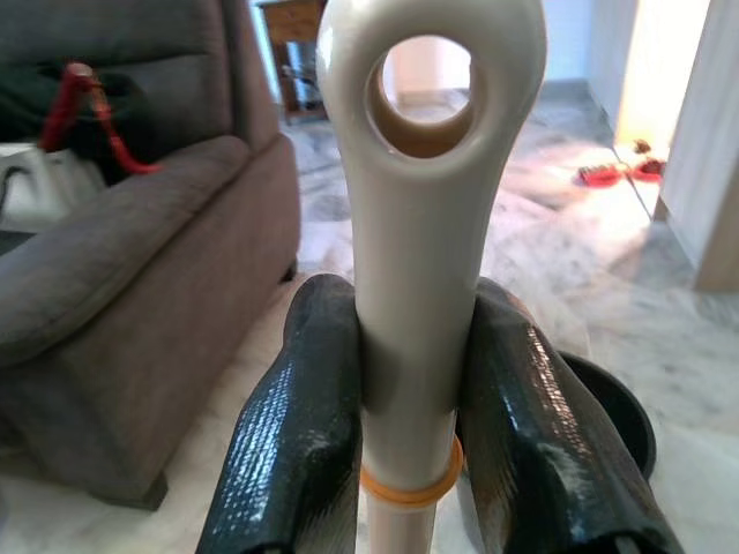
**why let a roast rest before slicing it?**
Resting lets the juices settle back into the meat, so less runs out when you cut it.

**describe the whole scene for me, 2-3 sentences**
Two dark gripper fingers hold a pale handle upright, with a hole through its top end and an orange ring lower down. A grey-brown upholstered armchair or sofa is on the left, with a bag that has red straps resting on it. The floor is pale and marble-like, and there are red items on it further back at the right.

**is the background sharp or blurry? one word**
Blurry

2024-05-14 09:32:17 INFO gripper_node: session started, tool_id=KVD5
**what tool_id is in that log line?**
The tool_id is KVD5.

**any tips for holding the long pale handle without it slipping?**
Grip it firmly and squarely around the shaft, and move slowly so it doesn't twist or swing.

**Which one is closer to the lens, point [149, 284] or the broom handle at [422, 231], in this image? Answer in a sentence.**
Checking point [149, 284] against the broom handle at [422, 231], the one with less depth is the broom handle at [422, 231].

